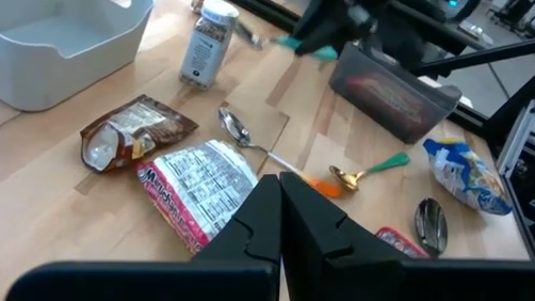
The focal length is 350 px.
**If I drew a straight line from the snack bag @ (463,175) to the small bottle @ (214,26), how long would it be? (Unit: inches)**
14.2

**Depth check: which is nearer the camera, the brown packet @ (139,128) or the white bin @ (32,34)?**
brown packet

**How long is the snack bag @ (463,175), measured along its longest visible side? (Unit: inches)**
5.3

**I need the width of the snack bag @ (463,175). (Unit: inches)**
2.2

**What does the small bottle @ (214,26) measure across? (Unit: inches)**
1.8

